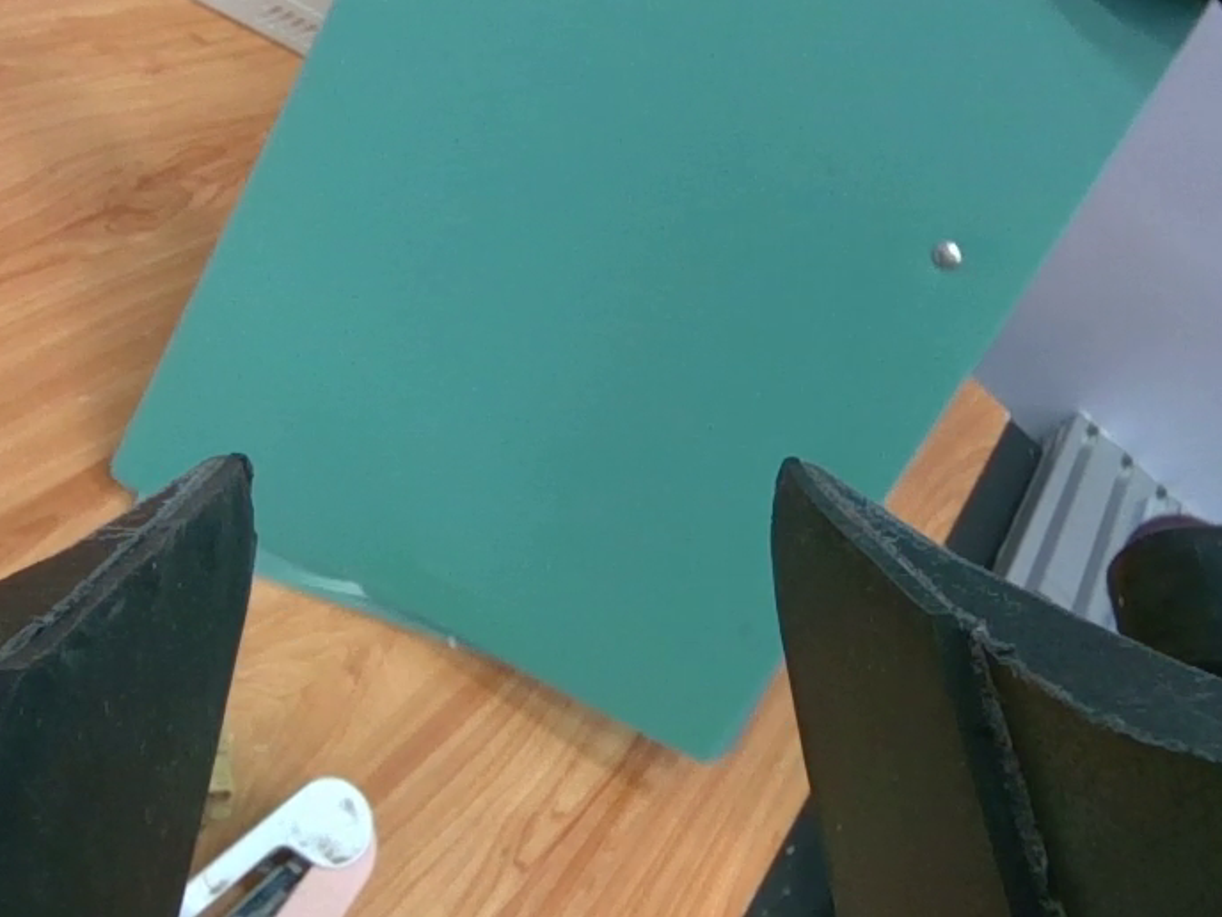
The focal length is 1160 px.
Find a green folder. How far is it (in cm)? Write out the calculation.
Location: (709, 82)
Edges: (315, 49), (961, 378)
Apparent span = √((961 - 315)² + (378 - 49)²) = 725 px
Physical span ≈ 22.7 cm
Depth = focal length · physical span / apparent span = 1160 · 22.7 / 725 = 36.3 cm
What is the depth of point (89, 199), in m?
0.473
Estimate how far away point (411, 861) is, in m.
0.368
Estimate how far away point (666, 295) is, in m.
0.367
